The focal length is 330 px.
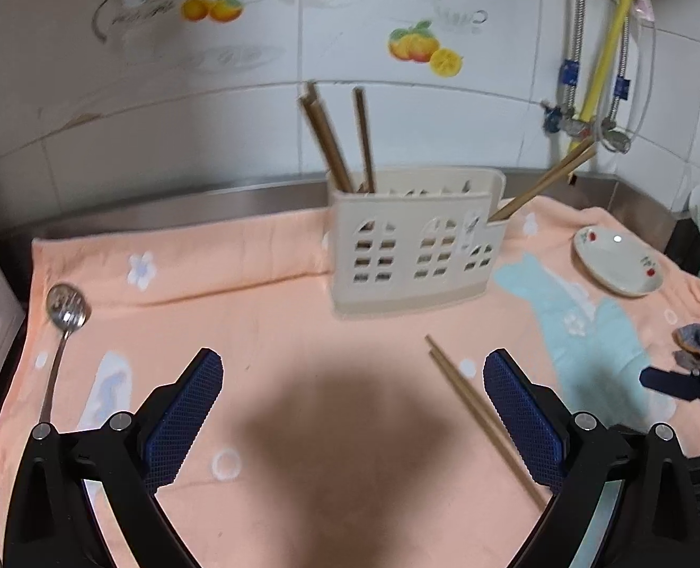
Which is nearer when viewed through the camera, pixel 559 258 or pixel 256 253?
pixel 256 253

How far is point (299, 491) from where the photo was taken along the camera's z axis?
0.676 feet

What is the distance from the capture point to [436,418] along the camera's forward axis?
0.257 metres

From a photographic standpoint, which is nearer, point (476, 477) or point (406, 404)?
point (476, 477)

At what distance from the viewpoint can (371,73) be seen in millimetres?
309

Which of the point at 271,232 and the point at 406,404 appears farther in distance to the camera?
the point at 271,232

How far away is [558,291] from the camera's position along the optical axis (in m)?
0.391

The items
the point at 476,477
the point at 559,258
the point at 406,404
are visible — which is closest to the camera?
the point at 476,477

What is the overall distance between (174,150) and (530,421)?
0.385m

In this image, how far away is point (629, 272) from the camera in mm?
404

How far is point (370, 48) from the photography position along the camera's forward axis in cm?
28.9

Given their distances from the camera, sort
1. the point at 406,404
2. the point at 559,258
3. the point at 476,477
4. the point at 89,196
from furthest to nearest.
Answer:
the point at 559,258 → the point at 89,196 → the point at 406,404 → the point at 476,477

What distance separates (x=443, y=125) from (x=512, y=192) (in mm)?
154

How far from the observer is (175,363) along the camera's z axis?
28.7cm

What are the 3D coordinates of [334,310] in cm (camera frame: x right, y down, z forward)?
(-1.7, 2.9, 35.7)

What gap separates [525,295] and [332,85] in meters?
0.350

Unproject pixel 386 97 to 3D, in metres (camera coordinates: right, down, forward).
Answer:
(0.042, -0.214, 0.331)

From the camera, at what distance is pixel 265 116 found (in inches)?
12.33

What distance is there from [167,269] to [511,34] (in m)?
0.532

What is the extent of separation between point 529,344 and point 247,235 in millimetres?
338

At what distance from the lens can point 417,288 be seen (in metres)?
0.339

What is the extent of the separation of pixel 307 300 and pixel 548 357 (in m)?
0.279

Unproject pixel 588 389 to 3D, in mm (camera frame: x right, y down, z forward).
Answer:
(251, 118, 266)
